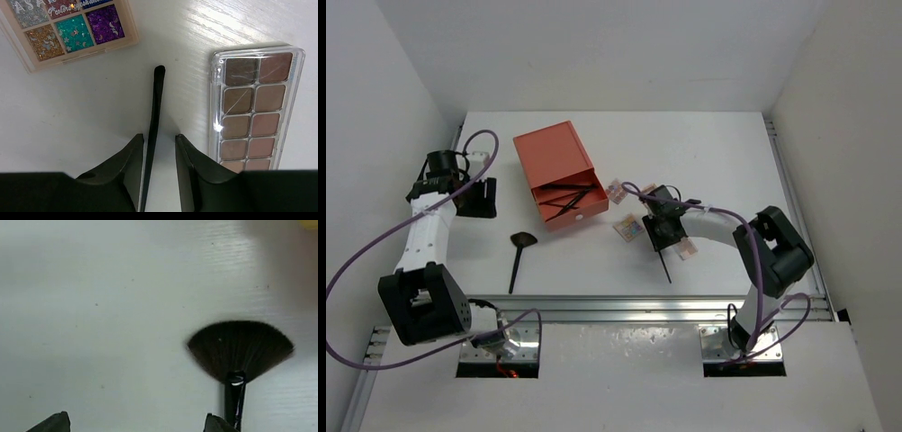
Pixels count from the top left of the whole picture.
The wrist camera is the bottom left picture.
**Question:** Going 5 cm along the direction the fingers point: short of the black fan brush at (240, 348) still?
Options: Yes | No
**Answer:** Yes

**Question:** Tell me the sideways distance I'd have to cover to line up with the black fan brush at (240, 348).
Options: right: 7 cm | left: 7 cm
**Answer:** right: 7 cm

